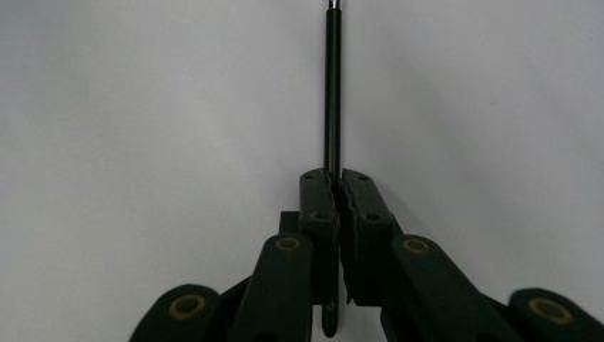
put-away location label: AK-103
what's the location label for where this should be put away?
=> AK-103
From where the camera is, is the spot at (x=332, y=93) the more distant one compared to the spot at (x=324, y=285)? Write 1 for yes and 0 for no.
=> 1
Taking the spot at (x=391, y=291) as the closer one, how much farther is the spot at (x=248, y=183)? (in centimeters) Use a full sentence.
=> Along the optical axis, the spot at (x=248, y=183) is offset behind the spot at (x=391, y=291) by 4.6 centimeters.
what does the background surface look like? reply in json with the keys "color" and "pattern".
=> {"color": "light grey", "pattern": "plain"}
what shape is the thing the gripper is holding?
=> long, thin and straight
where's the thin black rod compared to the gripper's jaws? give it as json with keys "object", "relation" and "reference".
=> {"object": "thin black rod", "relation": "between", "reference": "gripper jaws"}
